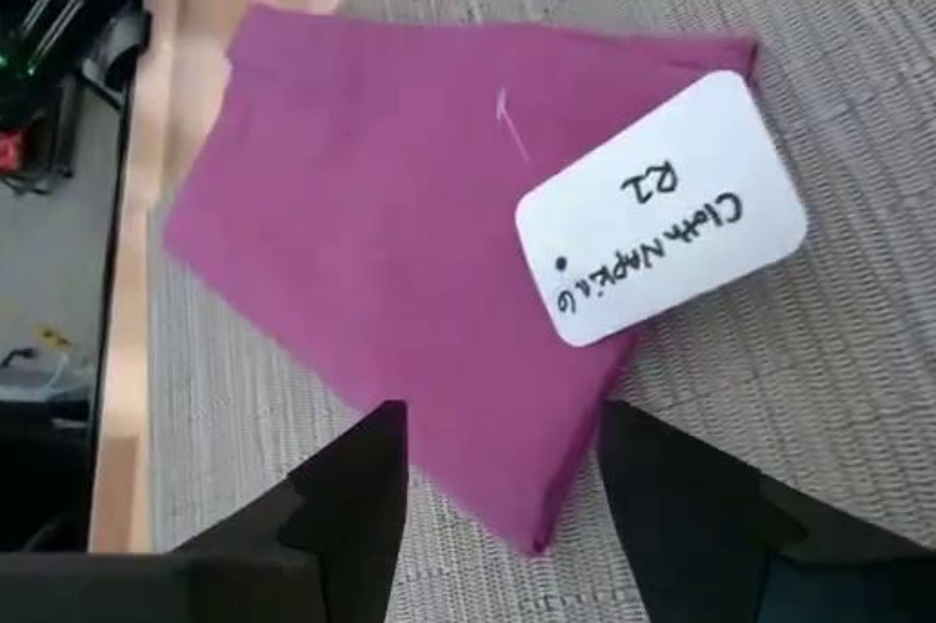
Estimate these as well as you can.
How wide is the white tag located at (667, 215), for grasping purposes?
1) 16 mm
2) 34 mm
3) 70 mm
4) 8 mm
2)
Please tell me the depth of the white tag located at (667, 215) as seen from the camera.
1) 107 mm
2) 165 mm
1)
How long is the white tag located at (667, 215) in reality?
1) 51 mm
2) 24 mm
1)
